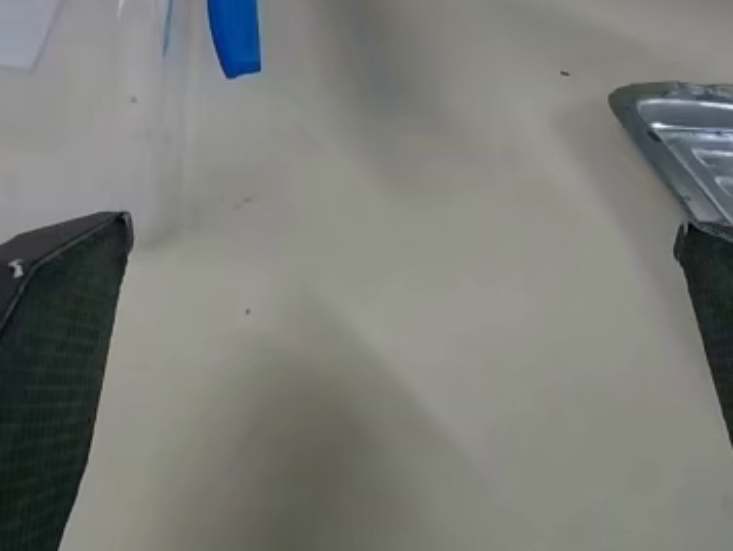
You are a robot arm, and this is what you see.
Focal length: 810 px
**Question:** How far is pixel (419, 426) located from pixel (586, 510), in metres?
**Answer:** 0.029 m

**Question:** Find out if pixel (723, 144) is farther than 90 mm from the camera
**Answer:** Yes

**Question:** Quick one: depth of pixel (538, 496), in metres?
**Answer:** 0.130 m

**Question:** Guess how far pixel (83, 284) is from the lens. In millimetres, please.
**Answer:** 86 mm

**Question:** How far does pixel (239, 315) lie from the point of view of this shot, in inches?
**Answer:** 5.9 in

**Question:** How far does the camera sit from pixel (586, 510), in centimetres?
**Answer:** 12.9 cm

